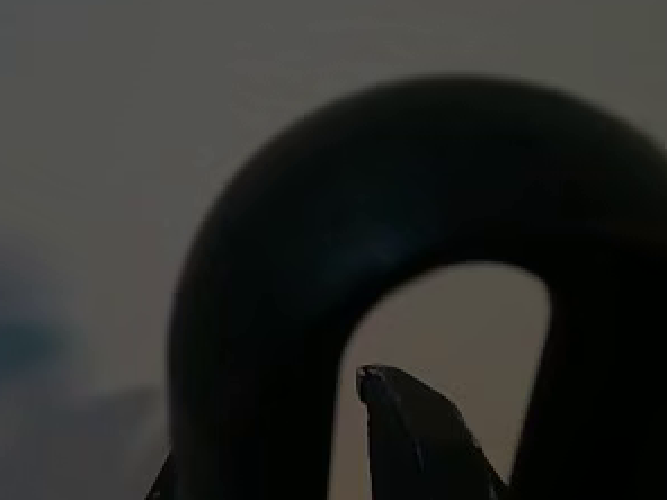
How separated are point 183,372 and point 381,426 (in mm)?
32

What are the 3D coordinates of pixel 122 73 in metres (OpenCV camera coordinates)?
(-0.045, -0.037, 0.190)

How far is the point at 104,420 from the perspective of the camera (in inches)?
7.93

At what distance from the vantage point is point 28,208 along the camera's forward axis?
189mm

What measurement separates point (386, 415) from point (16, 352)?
0.125 m

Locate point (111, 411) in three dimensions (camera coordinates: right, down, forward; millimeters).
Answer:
(-50, 36, 201)

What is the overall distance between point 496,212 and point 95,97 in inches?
5.12

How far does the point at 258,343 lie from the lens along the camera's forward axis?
0.211 ft

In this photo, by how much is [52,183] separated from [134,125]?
0.84 inches

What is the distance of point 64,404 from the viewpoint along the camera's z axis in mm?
199

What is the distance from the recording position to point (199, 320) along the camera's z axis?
2.74 inches

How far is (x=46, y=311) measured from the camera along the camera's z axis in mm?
194

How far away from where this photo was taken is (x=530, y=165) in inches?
4.51

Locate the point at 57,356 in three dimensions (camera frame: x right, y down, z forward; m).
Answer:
(-0.061, 0.024, 0.196)

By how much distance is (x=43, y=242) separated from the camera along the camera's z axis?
191mm

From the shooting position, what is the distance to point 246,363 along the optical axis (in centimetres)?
6.4
